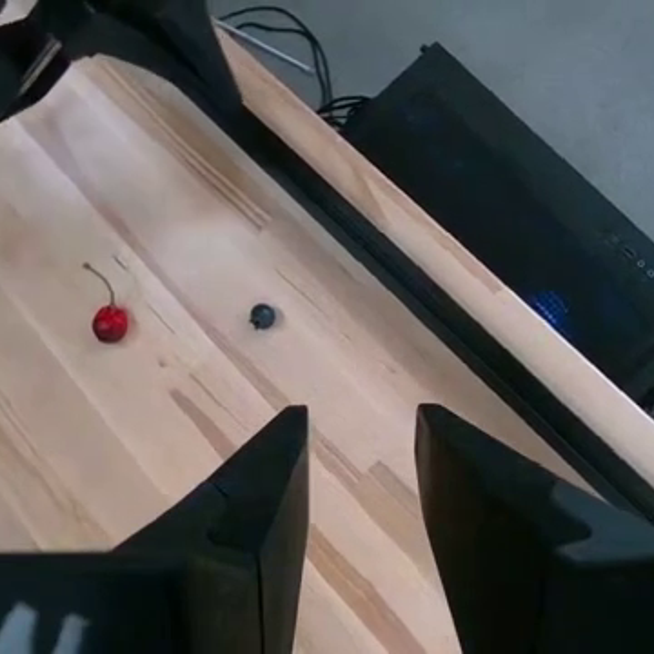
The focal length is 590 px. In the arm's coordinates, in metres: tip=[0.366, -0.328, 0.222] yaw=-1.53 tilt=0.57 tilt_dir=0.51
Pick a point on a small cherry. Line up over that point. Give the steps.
Small cherry: at (109, 324)
Spot straight below the gripper: (445, 420)
Gap right in the picture ≈ -0.205 m
Gap up in the picture ≈ 0.058 m
Picture right, in the arm's axes = (cos(yaw), sin(yaw)) = (cos(-1.53), sin(-1.53)) = (0.041, -0.999)
Picture up, in the arm's axes = (-sin(yaw), cos(yaw)) = (0.999, 0.041)
Move = gap right × picture right + gap up × picture up = -0.205 × (0.041, -0.999) + 0.058 × (0.999, 0.041) = (0.050, 0.207) m
New position = tip + move = (0.366, -0.328) + (0.050, 0.207) = (0.416, -0.121) m
Length of the move = √(0.050² + 0.207²) = 0.213 m
Lined up before moving (within 0.02 m)? 0.213 ≥ 0.02, so no
